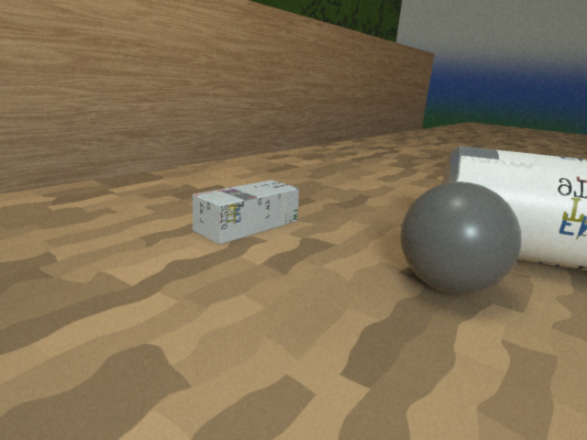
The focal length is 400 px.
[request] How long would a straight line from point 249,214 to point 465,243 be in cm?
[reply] 13.2 centimeters
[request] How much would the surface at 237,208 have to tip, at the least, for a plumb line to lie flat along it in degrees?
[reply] 0°
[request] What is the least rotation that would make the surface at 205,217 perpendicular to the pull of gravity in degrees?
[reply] 90°
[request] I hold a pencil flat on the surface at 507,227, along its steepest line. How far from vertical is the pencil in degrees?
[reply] 28°
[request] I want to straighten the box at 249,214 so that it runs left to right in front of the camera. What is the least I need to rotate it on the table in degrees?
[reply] 47°
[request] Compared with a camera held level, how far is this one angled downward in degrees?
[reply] 19°
